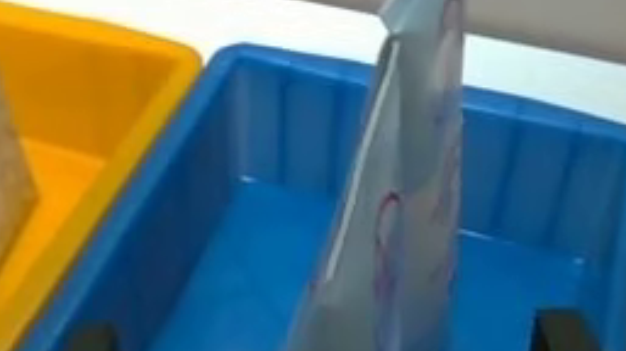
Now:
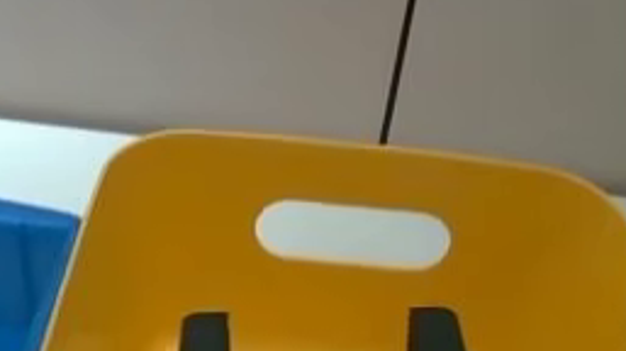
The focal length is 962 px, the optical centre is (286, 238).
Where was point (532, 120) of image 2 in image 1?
out of view
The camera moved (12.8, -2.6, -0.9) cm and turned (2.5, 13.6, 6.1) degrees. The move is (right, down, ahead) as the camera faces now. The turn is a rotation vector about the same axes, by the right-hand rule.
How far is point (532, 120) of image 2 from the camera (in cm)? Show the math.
Match in image 1: out of view, so can't triangulate
Estimated depth: about 55.6 cm
